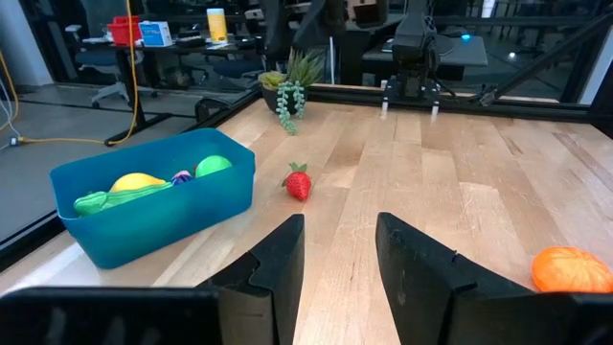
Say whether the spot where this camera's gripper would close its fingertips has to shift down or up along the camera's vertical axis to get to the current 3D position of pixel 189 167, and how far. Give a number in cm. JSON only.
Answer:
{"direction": "up", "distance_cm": 3.0}

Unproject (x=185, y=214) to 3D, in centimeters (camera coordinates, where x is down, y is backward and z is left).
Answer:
(3.8, -31.0, 12.4)

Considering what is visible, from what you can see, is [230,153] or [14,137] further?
[14,137]

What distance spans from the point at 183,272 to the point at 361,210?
199mm

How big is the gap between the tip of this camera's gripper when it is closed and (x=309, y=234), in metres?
0.222

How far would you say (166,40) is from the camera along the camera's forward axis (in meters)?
2.028

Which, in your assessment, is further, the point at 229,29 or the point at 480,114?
the point at 229,29

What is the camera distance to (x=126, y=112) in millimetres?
3166

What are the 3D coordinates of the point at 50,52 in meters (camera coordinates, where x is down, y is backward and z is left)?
(-1.459, -3.627, 3.063)

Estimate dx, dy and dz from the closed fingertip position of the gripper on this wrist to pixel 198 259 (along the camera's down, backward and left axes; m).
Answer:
(0.060, -0.184, 0.115)

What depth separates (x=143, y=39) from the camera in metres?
2.040

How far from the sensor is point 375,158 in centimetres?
48.0

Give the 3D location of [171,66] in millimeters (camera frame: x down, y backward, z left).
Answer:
(-1244, -3516, 1568)

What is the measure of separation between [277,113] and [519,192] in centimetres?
44.7

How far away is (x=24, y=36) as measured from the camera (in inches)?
136.67

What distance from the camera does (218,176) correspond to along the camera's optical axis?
315 millimetres

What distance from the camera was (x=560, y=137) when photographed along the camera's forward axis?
542mm

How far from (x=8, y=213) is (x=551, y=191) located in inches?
94.49

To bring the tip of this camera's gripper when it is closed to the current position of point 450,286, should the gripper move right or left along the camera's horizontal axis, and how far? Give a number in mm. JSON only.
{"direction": "right", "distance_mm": 18}

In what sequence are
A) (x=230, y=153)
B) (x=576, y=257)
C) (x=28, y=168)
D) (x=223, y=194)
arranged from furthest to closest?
(x=28, y=168)
(x=230, y=153)
(x=223, y=194)
(x=576, y=257)

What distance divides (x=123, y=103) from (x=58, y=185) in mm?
3678

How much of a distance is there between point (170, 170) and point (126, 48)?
227.7cm

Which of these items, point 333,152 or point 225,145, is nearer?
point 225,145

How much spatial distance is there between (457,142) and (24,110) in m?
4.291

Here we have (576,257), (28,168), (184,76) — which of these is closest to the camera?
(576,257)

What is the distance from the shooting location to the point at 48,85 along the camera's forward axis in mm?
3789

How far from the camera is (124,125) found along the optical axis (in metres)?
2.848
